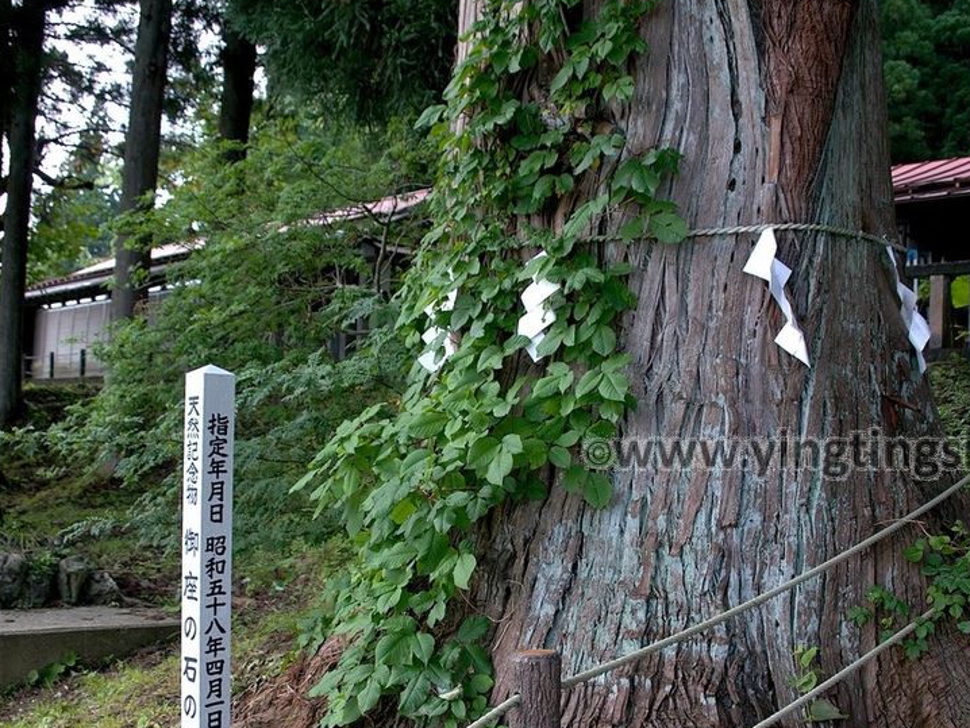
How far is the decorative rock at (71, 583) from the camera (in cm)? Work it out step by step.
Edge pixels: (75, 556), (68, 605)
True size ≈ 37.6 cm
Apparent size = √((75 − 68)² + (605 − 556)²) = 49 px
Focal length ≈ 1030 px
Distance = focal length × true size / apparent size = 1030 × 37.6 / 49 = 790.4 cm
